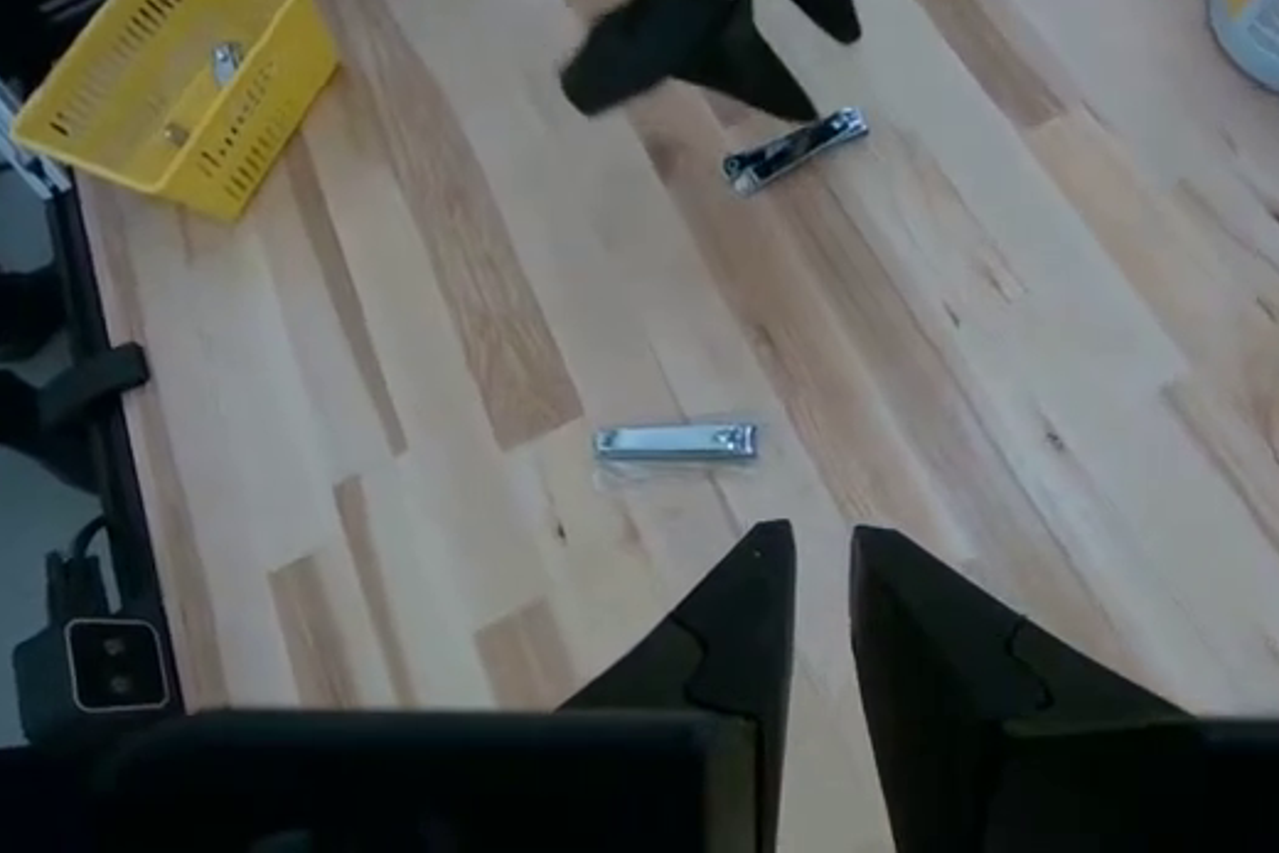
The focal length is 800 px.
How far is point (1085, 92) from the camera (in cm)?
41.5
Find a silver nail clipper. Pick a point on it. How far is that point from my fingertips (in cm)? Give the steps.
Where the fingertips would meet: at (823, 550), depth ≈ 10.9 cm
Silver nail clipper: at (763, 163), depth ≈ 41.9 cm
Forward = object depth - fingertip depth = 41.9 - 10.9 = 31.0 cm
Right of the fingertips ≈ -0.1 cm
Down from the fingertips ≈ -15.1 cm
Straight-line distance = √(forward² + right² + down²) = √(31.0² + (-0.1)² + (-15.1)²) = 34.5 cm
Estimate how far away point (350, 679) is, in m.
0.368
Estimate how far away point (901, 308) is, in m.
0.390
